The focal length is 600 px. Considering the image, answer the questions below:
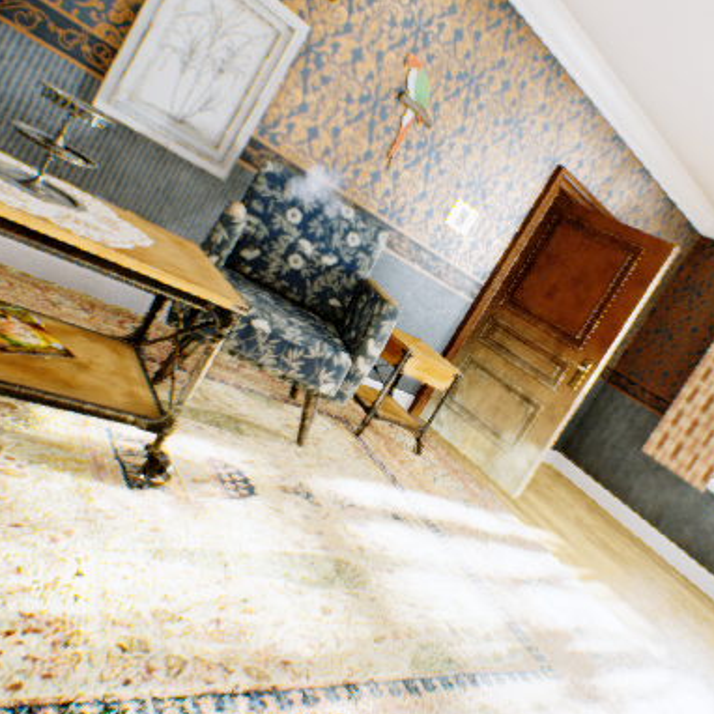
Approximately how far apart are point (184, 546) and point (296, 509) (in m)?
0.65

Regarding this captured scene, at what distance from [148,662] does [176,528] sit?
0.55 m

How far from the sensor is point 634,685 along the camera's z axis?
266cm

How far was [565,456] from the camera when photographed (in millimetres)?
6446

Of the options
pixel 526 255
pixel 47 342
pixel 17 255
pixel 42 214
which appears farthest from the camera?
pixel 526 255

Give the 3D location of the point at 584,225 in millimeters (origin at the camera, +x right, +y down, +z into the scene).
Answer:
(1861, -1078, 4644)

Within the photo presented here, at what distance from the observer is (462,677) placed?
2068 millimetres

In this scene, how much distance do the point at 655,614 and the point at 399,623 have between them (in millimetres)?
2561

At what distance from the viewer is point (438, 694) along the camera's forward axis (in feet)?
6.29

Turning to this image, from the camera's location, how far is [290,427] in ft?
11.1

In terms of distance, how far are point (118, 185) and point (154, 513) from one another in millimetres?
2115

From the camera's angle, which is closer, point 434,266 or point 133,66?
point 133,66

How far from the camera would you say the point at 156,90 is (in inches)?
130

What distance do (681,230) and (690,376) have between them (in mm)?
1540

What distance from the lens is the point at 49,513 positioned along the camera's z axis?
5.93 ft

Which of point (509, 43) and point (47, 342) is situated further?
point (509, 43)

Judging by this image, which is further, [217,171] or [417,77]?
[417,77]

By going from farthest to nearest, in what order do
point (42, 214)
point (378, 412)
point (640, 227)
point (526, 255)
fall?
point (640, 227)
point (526, 255)
point (378, 412)
point (42, 214)

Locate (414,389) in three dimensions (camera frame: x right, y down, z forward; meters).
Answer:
(0.51, 0.27, 5.11)

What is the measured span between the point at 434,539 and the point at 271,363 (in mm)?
1176

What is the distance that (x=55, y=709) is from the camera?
1.29 meters

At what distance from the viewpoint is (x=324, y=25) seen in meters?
3.50

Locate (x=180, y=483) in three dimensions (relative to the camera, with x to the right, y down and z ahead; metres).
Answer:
(-0.62, 0.45, 2.28)
